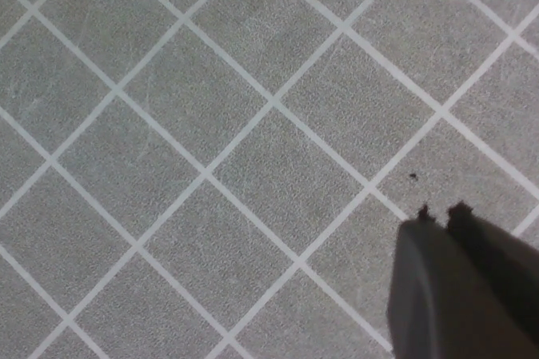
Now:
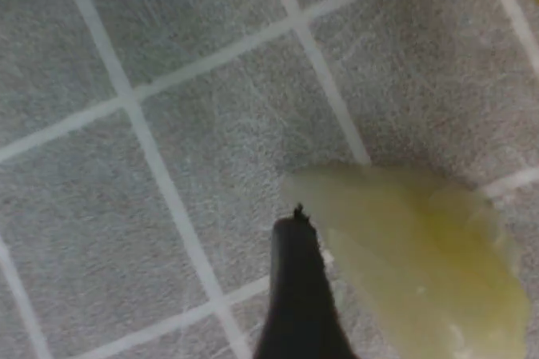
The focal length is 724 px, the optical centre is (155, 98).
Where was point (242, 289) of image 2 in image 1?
out of view
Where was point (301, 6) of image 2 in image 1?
out of view
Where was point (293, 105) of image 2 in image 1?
out of view
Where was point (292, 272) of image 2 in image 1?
on the gripper
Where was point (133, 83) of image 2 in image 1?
out of view
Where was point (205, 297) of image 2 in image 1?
out of view
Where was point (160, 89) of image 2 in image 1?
out of view
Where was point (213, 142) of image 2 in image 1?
out of view
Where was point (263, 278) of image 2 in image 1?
out of view
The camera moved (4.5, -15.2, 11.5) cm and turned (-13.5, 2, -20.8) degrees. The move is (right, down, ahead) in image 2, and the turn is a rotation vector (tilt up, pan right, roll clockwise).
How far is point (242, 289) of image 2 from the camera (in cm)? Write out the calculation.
Same point in image 1: out of view, so can't triangulate
Depth: about 15.2 cm
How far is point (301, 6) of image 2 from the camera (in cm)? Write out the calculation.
Same point in image 1: out of view, so can't triangulate
Depth: about 14.6 cm
